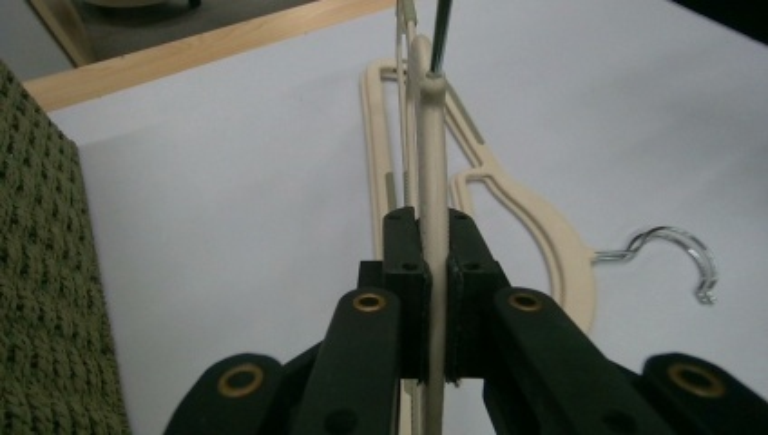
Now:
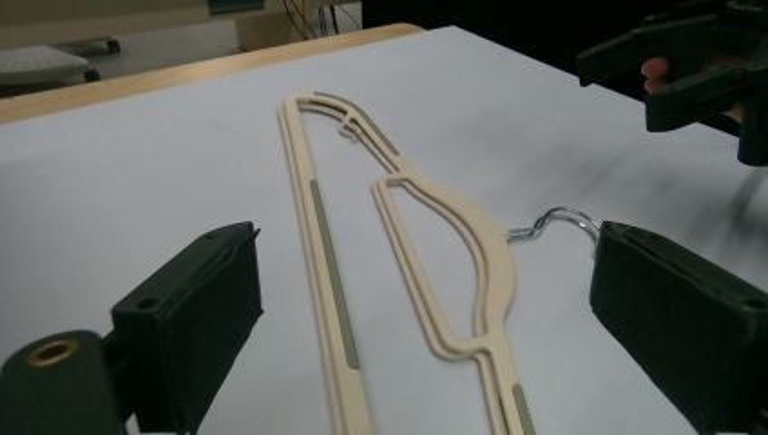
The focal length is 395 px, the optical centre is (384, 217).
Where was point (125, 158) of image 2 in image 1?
[214, 134]
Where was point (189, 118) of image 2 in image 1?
[272, 88]
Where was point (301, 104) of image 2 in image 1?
[384, 72]
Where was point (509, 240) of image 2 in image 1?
[595, 262]
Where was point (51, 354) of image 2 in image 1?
on the gripper
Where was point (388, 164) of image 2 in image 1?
[471, 154]
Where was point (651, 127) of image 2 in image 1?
out of view
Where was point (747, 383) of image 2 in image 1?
on the gripper
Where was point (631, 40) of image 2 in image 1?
out of view
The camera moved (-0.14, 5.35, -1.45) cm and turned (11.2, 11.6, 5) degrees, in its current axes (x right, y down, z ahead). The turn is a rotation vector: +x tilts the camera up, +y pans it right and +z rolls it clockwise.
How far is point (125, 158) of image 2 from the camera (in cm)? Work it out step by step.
In image 1: (214, 134)
Lens distortion: small
Corrected for the turn = (214, 134) rotated by (-11.2, -11.6, -5) degrees = (109, 228)
Shift in y = 228 - 158 = 70 px
Pixels from centre = 228 - 217 = 11 px
Depth = (focal length × move down - pixels from centre × move ahead) / shift = (395 × 5.35 - 11 × (-1.45)) / 70 = (2113.25 - (-15.95)) / 70 = 2129.2 / 70 = 30.4 cm
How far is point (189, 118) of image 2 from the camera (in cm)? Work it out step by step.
In image 1: (272, 88)
Lens distortion: small
Corrected for the turn = (272, 88) rotated by (-11.2, -11.6, -5) degrees = (178, 176)
Shift in y = 176 - 118 = 58 px
Pixels from centre = 176 - 217 = -41 px
Depth = (focal length × move down - pixels from centre × move ahead) / shift = (395 × 5.35 - (-41) × (-1.45)) / 58 = (2113.25 - 59.45) / 58 = 2053.8 / 58 = 35.4 cm
